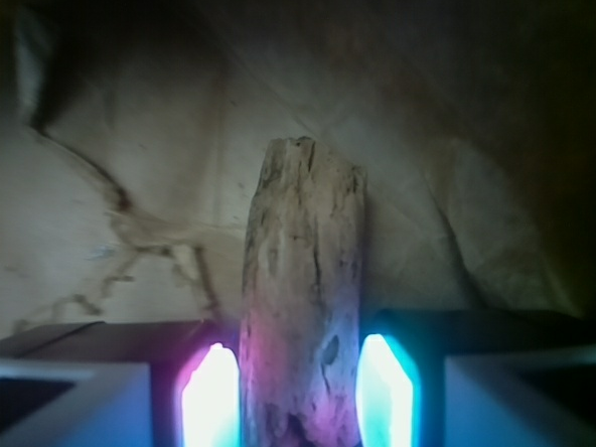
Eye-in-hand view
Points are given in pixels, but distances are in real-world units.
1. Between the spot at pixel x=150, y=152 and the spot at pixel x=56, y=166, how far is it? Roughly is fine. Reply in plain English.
Around 3 centimetres, point to point.
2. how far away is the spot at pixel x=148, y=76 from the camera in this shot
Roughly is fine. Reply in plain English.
It's about 9 centimetres away.
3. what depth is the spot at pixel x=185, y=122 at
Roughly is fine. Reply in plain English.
Depth: 9 centimetres.
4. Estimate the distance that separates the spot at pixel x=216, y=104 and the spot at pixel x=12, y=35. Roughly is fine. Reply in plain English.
Straight line: 6 centimetres.
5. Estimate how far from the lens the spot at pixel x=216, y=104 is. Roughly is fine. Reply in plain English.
9 centimetres, roughly.
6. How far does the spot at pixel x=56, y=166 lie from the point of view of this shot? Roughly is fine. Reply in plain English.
9 centimetres, roughly.
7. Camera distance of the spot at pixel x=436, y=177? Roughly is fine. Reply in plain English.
Somewhere near 10 centimetres.
